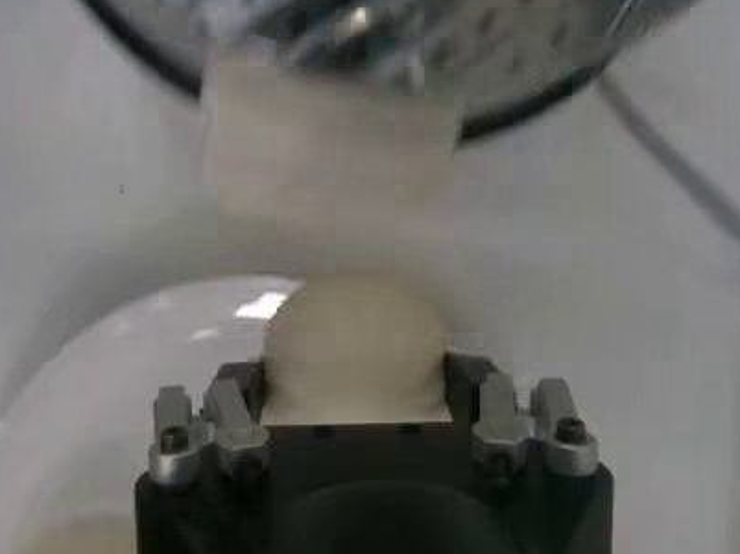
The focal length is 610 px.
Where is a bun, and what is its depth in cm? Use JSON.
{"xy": [355, 344], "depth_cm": 22.5}
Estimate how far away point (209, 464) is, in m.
0.14
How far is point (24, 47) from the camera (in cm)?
40.3
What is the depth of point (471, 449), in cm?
15.0
